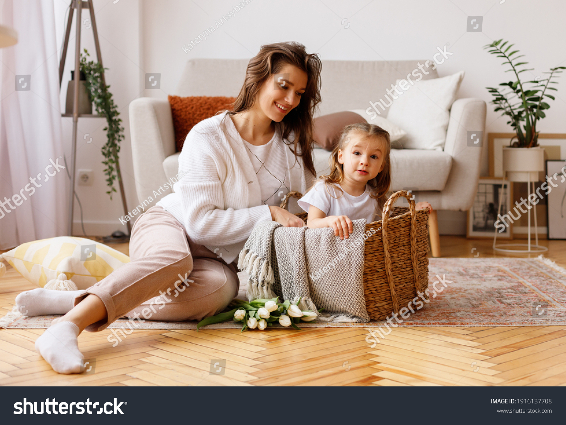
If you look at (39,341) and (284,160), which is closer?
(39,341)

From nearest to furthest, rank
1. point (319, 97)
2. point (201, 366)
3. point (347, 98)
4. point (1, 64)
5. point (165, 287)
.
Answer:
point (201, 366), point (165, 287), point (319, 97), point (1, 64), point (347, 98)

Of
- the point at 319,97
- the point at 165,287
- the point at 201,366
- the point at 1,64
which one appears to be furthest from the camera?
the point at 1,64

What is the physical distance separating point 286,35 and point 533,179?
147cm

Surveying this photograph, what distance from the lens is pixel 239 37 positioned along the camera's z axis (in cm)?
288

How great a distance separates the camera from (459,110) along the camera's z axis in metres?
2.26

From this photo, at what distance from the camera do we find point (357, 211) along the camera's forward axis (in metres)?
1.49

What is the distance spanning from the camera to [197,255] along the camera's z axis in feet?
4.85

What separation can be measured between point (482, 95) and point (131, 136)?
6.10ft

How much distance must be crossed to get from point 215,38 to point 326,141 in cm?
105

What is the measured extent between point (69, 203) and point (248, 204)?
57.7 inches

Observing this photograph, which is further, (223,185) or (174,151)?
(174,151)

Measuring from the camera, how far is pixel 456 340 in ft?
4.06

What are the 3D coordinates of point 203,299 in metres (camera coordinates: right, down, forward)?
(-0.20, 0.22, 1.33)

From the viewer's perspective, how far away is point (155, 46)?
289cm

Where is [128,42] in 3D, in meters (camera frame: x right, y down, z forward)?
(-0.82, -0.91, 2.81)

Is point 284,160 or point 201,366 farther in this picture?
point 284,160

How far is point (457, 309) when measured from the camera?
4.88ft

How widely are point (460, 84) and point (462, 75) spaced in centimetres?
22

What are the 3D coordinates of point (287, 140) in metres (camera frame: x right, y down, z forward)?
(0.01, -0.22, 1.59)

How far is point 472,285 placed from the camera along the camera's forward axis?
1760 millimetres

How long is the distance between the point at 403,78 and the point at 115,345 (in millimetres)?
2087

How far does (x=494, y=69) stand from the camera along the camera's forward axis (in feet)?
9.26
